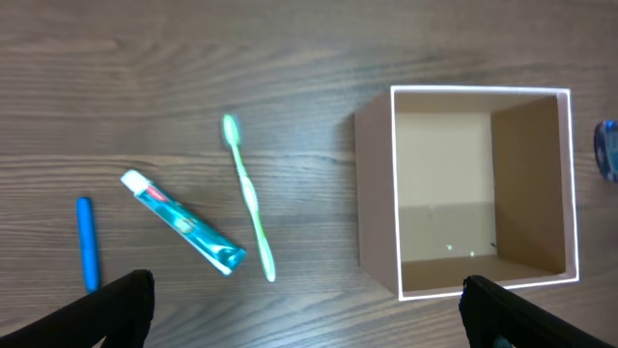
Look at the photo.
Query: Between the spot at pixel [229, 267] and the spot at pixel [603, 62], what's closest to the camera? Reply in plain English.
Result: Comparing how far the spot at pixel [229, 267] and the spot at pixel [603, 62] are from the camera, the nearer is the spot at pixel [229, 267].
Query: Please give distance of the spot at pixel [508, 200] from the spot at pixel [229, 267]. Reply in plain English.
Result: The direct distance between the spot at pixel [508, 200] and the spot at pixel [229, 267] works out to 13 inches.
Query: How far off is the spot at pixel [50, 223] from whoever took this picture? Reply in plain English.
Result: The distance between the camera and the spot at pixel [50, 223] comes out to 12 inches.
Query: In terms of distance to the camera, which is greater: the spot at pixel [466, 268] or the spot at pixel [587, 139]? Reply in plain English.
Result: In terms of distance to the camera, between the spot at pixel [466, 268] and the spot at pixel [587, 139] the larger belongs to the spot at pixel [587, 139].
